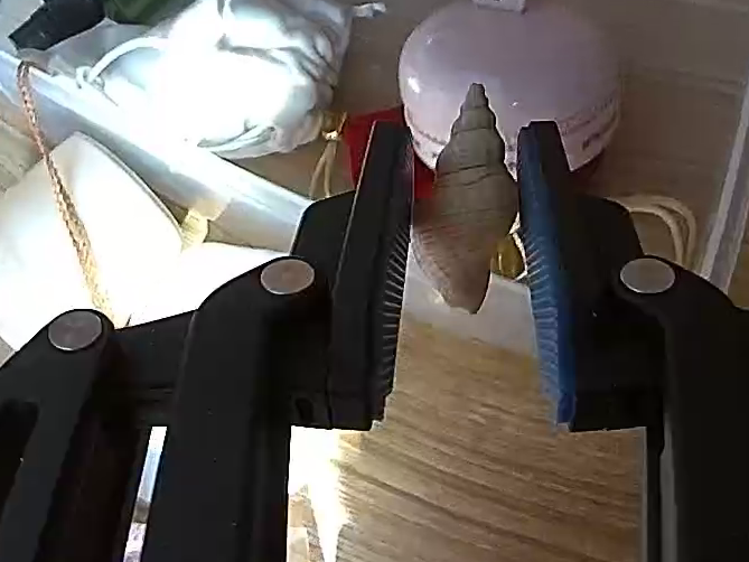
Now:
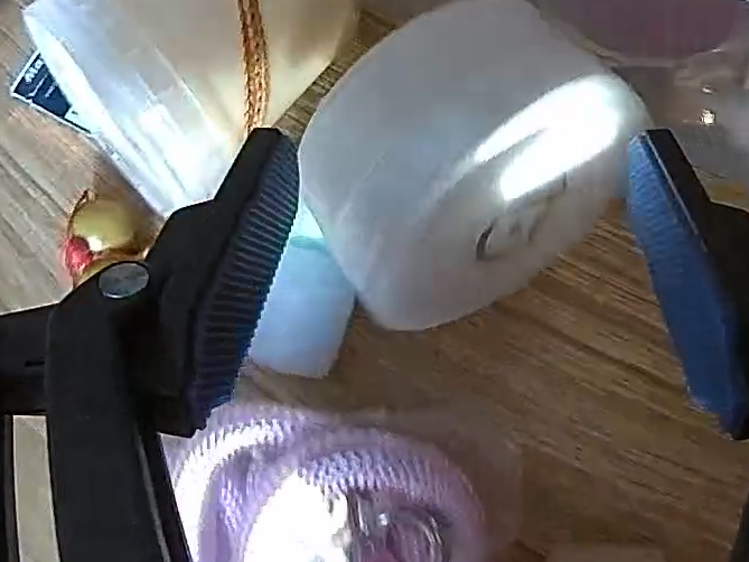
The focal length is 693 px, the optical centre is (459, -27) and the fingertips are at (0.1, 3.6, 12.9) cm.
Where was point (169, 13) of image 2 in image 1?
[29, 253]
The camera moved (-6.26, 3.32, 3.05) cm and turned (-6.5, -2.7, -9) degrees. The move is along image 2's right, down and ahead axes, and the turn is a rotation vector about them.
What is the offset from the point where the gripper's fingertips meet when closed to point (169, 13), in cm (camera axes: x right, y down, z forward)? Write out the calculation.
Same point in image 1: (29, 253)
Lens distortion: too large to triangulate
Depth by eye ≈ 13.7 cm
Right of the camera ≈ -6.1 cm
Down from the camera ≈ 0.9 cm
Offset = (right, down, depth) − fingertips = (-6.1, 0.9, 13.7) − (0.1, 3.6, 12.9) = (-6.2, -2.7, 0.8) cm
If I closed now, would that point be between the fingertips? no
